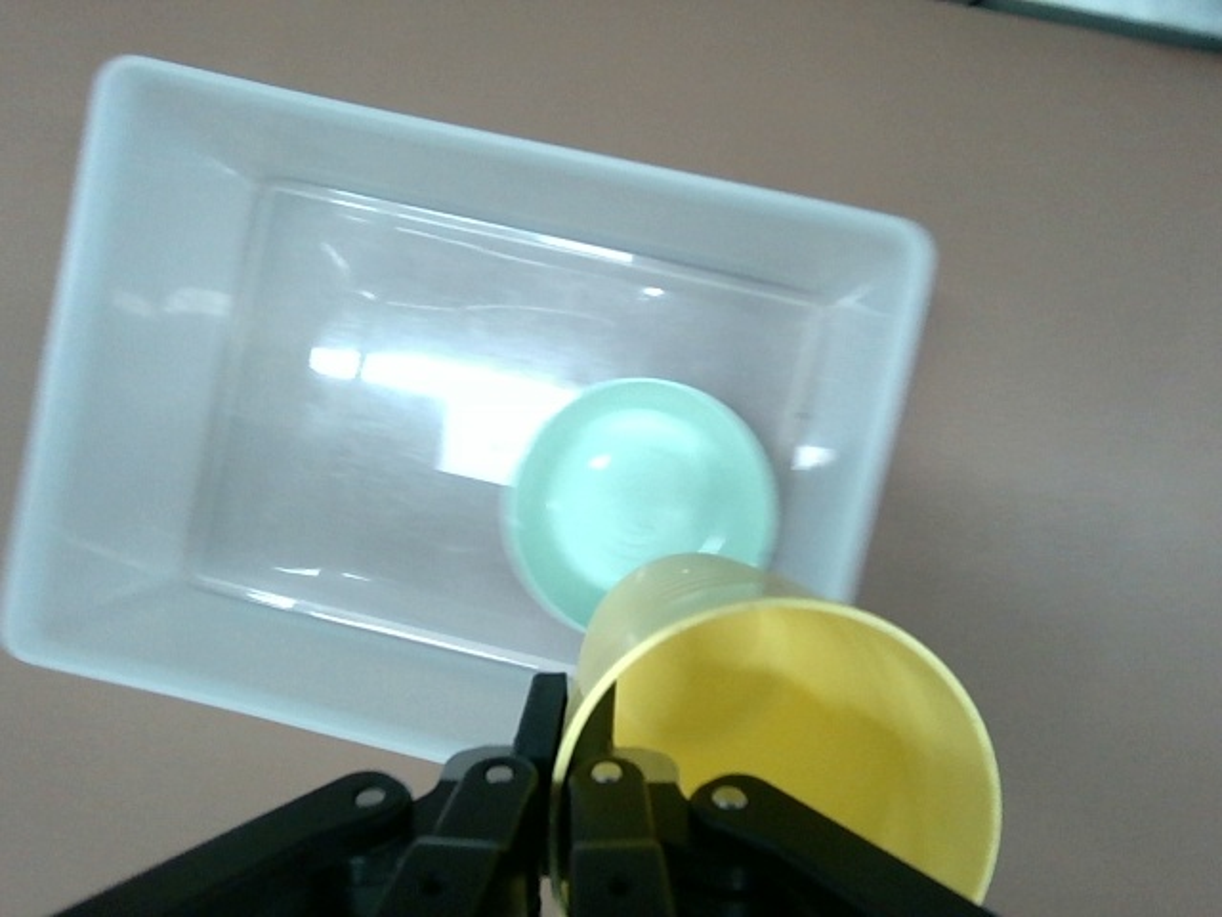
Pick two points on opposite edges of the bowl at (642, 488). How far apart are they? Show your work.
Actual size: about 13.8 cm
Opposite edges: (504, 536), (760, 447)
Apparent size = sqrt((760 - 504)^2 + (536 - 447)^2) = 271 px
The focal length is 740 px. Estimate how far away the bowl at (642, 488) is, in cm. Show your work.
Depth = focal length * actual size / apparent size = 740 * 13.8 / 271 = 37.7 cm
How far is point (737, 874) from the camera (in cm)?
10.5
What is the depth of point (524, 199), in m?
0.34
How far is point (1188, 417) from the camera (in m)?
0.37
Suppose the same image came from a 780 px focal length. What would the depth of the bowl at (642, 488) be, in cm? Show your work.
Depth = focal length * actual size / apparent size = 780 * 13.8 / 271 = 39.7 cm
